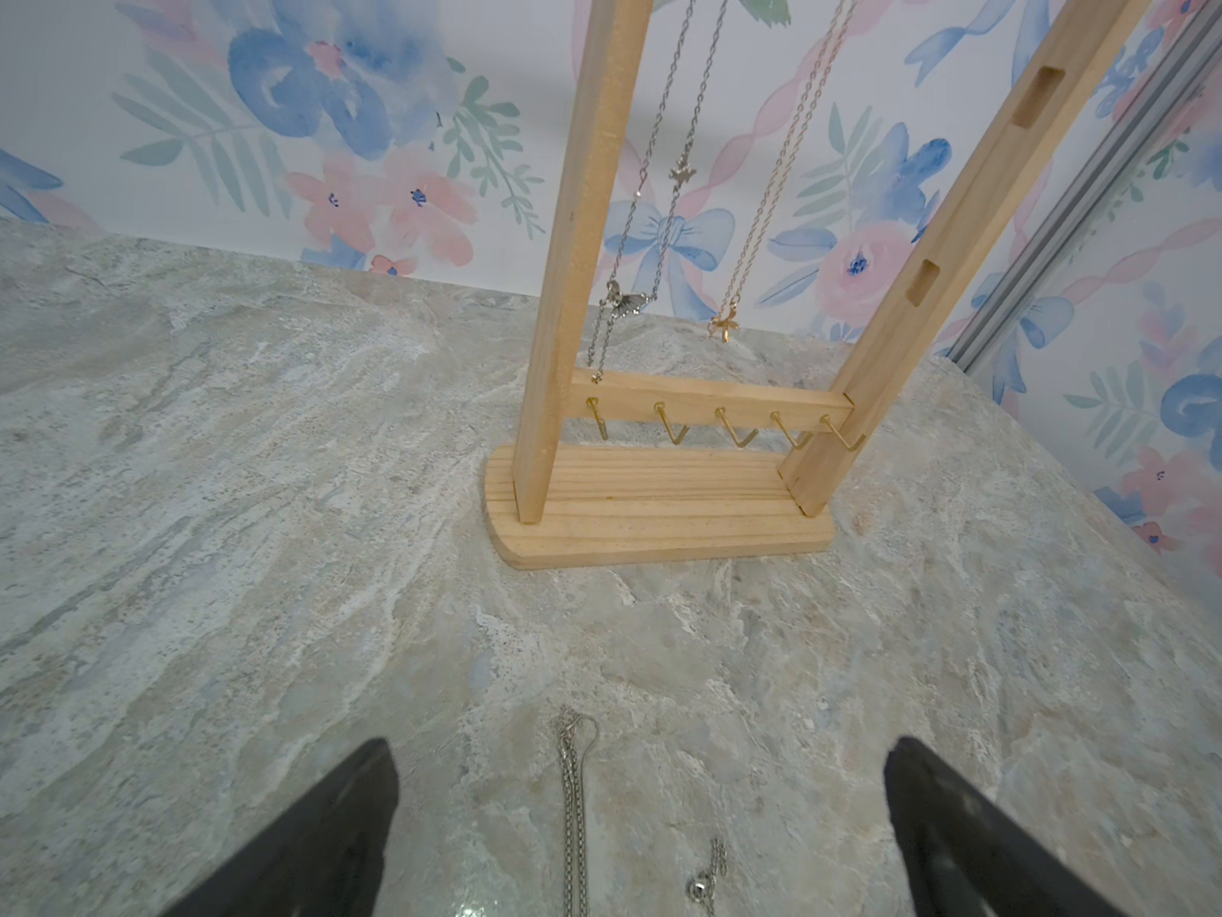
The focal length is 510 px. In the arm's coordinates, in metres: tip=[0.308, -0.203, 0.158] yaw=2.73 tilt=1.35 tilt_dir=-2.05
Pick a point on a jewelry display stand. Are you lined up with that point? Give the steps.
Jewelry display stand: pixel (581, 504)
Where the gripper would land if lowered straight down: below the image
Error right in the image ≈ -0.003 m
Error up in the image ≈ 0.189 m
Image right, in the arm's axes = (cos(yaw), sin(yaw)) = (cos(2.73), sin(2.73)) = (-0.916, 0.400)
Image up, in the arm's axes = (-sin(yaw), cos(yaw)) = (-0.400, -0.916)
Move = error right × image right + error up × image up = -0.003 × (-0.916, 0.400) + 0.189 × (-0.400, -0.916) = (-0.073, -0.174) m
Goal = tip + move = (0.308, -0.203) + (-0.073, -0.174) = (0.235, -0.377) m
Distance to move = √((-0.073)² + (-0.174)²) = 0.189 m
Lined up (within 0.02 m)? 0.189 ≥ 0.02, so no
